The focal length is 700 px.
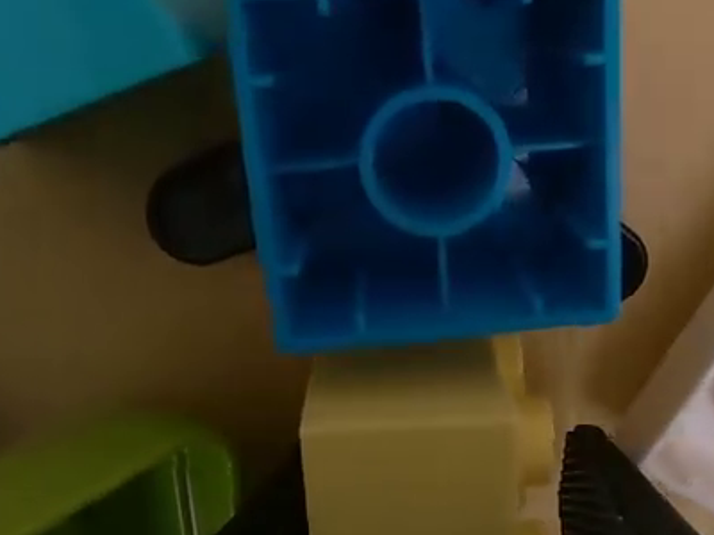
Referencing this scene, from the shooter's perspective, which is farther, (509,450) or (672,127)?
(672,127)

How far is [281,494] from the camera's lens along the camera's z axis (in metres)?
0.077

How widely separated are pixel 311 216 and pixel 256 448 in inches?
1.80

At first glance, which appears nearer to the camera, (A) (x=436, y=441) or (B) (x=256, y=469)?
(A) (x=436, y=441)

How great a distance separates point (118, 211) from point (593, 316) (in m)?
0.060

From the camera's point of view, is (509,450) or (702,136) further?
(702,136)

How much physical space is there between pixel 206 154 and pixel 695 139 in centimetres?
6.1

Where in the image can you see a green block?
(65, 534)

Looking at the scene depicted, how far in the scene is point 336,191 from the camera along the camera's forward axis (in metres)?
0.067

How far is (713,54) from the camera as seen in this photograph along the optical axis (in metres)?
0.081

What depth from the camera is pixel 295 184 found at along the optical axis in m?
0.066

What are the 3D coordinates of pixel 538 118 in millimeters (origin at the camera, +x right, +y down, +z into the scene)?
(18, -15, 66)

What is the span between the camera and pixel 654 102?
0.084m

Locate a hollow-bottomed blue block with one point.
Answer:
[441,156]

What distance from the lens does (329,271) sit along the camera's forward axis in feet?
0.230

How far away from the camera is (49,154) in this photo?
0.089 m

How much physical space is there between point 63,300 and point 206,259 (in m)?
0.023

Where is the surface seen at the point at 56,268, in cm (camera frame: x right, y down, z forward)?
(-3.8, 0.0, 9.4)

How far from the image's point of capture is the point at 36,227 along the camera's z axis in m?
0.093

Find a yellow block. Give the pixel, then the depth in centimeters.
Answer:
(411, 498), 6.6 centimeters
